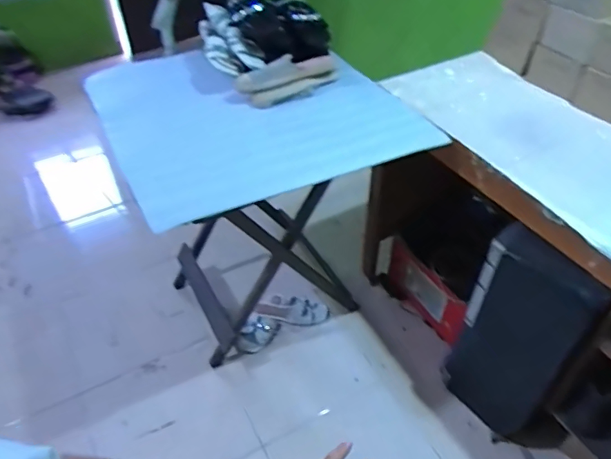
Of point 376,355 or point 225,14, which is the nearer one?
point 225,14

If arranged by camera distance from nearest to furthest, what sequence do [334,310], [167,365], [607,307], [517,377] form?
1. [607,307]
2. [517,377]
3. [167,365]
4. [334,310]

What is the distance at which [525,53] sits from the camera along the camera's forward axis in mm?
1313

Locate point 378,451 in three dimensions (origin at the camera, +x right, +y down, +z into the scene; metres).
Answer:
(0.204, 0.623, 1.388)

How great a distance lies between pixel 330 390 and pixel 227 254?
641mm

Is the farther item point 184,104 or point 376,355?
point 376,355

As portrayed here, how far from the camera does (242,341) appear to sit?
5.277ft

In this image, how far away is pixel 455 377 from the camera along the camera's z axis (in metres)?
1.401

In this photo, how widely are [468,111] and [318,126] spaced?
0.386m

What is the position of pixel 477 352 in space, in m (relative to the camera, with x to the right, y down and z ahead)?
(0.445, 0.320, 1.282)

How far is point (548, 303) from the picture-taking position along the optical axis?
1.046 m

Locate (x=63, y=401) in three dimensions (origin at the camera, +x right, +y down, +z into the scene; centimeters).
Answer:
(-72.9, 51.7, 148.9)

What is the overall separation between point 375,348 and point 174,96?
1.019 meters

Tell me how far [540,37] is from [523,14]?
7.3 cm

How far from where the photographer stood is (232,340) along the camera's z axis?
1.541 m

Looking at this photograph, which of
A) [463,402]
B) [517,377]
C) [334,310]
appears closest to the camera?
[517,377]

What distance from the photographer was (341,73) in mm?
1315

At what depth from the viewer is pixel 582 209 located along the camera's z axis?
3.113 feet

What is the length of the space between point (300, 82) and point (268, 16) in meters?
0.174

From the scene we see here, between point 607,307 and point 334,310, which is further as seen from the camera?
point 334,310

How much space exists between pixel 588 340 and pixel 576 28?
740mm

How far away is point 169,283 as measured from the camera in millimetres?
1826

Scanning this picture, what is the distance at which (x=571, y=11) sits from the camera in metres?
1.191
